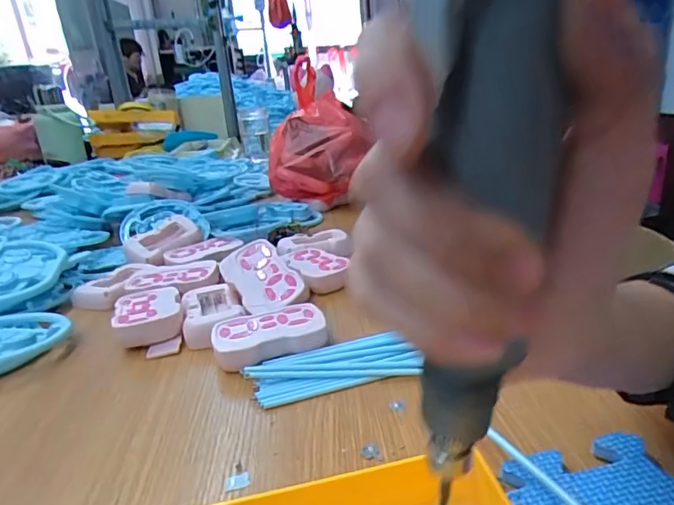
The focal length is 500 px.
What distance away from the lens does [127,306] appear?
0.468 m

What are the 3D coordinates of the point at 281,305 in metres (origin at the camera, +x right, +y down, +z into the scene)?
(-0.047, 0.046, 0.437)

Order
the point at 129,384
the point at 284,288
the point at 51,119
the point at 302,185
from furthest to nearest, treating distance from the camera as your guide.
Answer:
the point at 51,119
the point at 302,185
the point at 284,288
the point at 129,384

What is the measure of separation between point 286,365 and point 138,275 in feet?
0.815

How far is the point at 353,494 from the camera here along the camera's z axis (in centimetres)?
21.6

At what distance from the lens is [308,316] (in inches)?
16.55

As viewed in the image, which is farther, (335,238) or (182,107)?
(182,107)

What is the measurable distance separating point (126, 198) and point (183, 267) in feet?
0.740

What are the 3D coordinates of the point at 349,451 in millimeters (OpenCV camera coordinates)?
(8, 116, 292)

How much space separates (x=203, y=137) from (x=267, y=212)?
3.062 ft

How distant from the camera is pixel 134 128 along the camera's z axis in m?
1.521

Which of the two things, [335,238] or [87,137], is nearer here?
[335,238]

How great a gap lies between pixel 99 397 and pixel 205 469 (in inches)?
4.99

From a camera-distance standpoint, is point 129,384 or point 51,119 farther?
point 51,119

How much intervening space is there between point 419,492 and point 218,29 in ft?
5.641

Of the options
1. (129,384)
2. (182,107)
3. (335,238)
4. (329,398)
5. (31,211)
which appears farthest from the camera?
(182,107)

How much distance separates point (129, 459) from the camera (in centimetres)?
30.6

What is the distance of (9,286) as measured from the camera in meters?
0.505

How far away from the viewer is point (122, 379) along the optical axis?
0.397 m

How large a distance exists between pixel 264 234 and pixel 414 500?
1.554 ft

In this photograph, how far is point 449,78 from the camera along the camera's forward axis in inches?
4.07

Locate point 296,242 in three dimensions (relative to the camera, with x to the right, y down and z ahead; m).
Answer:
(-0.047, -0.012, 0.603)

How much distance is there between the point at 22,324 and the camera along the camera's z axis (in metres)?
0.488
